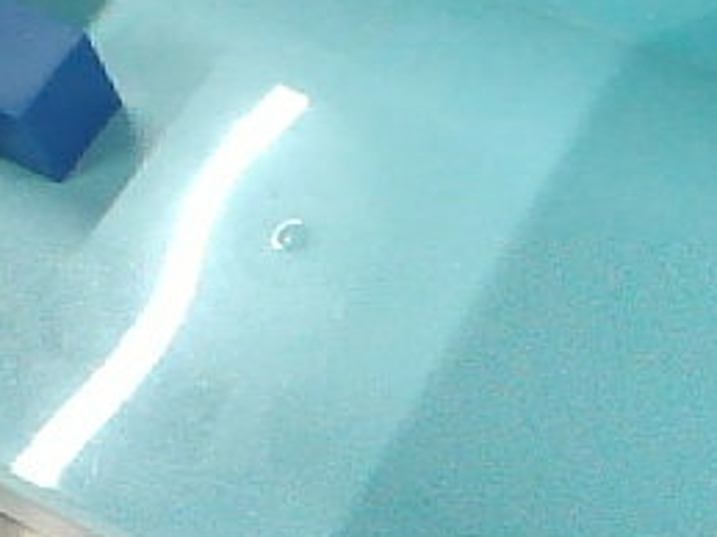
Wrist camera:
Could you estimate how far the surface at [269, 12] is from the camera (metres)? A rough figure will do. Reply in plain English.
The surface at [269, 12] appears at a camera distance of 0.45 metres.
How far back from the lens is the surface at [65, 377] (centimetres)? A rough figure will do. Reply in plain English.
The distance between the lens and the surface at [65, 377] is 39 centimetres.
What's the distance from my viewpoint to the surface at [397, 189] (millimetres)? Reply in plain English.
The surface at [397, 189] is at a depth of 411 millimetres.
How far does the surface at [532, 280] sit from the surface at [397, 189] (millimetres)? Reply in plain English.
The distance from the surface at [397, 189] to the surface at [532, 280] is 52 millimetres.
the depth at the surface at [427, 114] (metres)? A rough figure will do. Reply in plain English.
From the viewpoint of this photo, the surface at [427, 114] is 0.42 metres away.
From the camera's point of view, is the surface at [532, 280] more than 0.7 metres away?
No.
